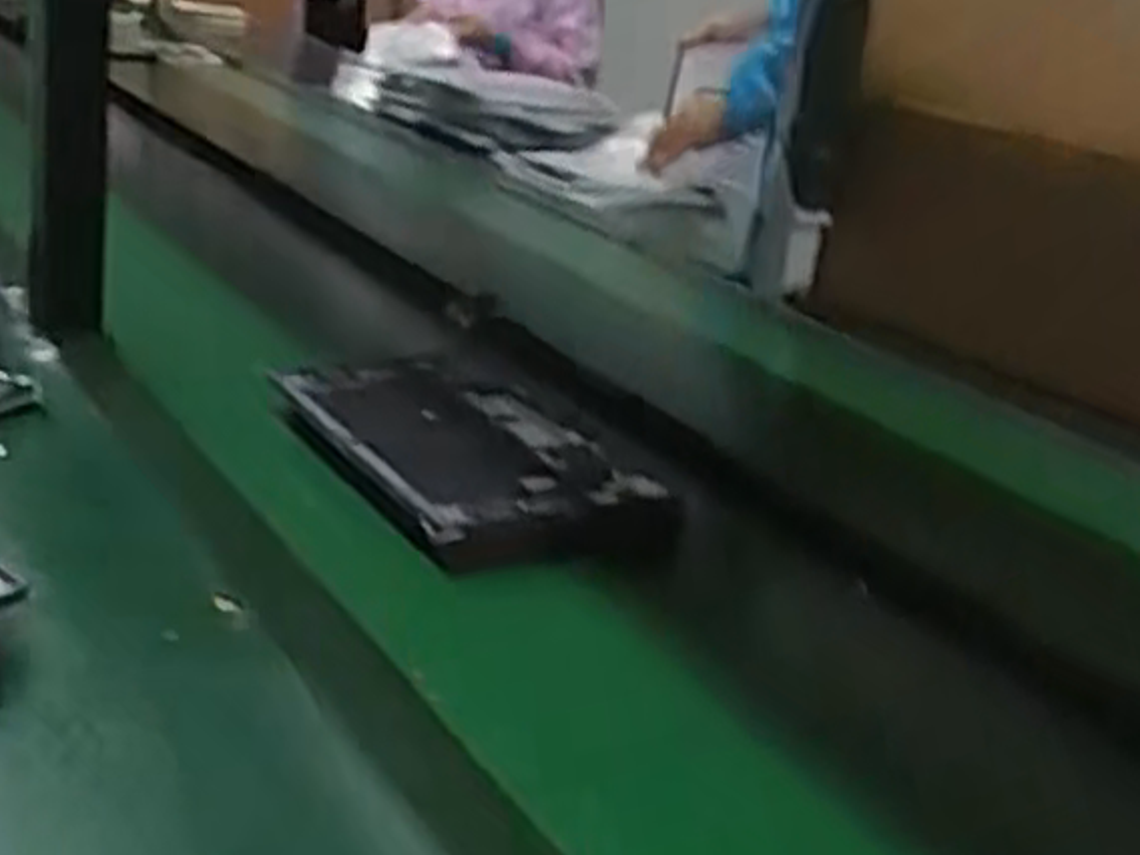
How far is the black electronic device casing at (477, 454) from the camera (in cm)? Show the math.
Edge pixels: (272, 378), (679, 533)
Actual size ≈ 26.5 cm
Size in pixels = sqrt((679 - 272)^2 + (533 - 378)^2) = 436 px
Focal length ≈ 1390 px
Distance = focal length * actual size / size in pixels = 1390 * 26.5 / 436 = 84.5 cm
